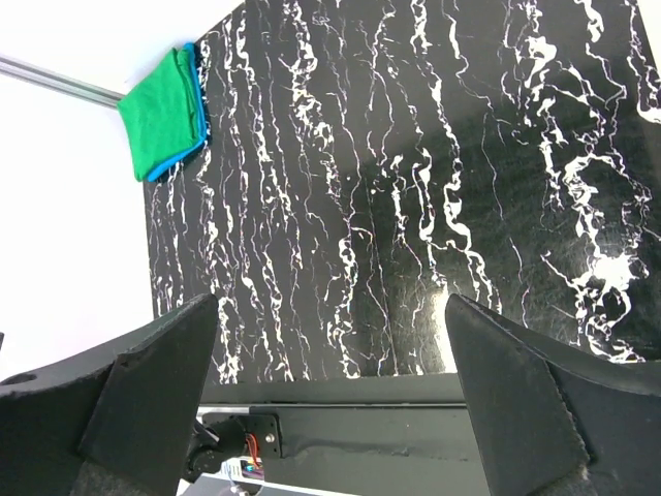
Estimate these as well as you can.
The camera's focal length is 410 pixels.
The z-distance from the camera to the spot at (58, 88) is 34.3 inches.
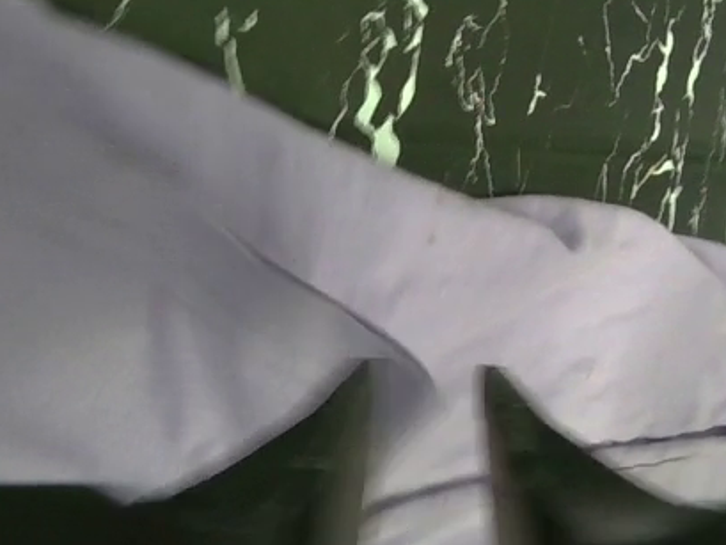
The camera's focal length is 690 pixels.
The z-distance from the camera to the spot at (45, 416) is 6.7 inches.
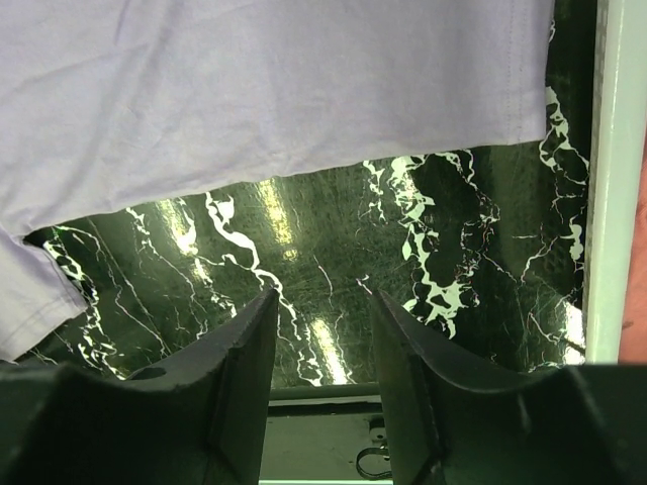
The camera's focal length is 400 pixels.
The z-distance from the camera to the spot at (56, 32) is 9.7 inches.
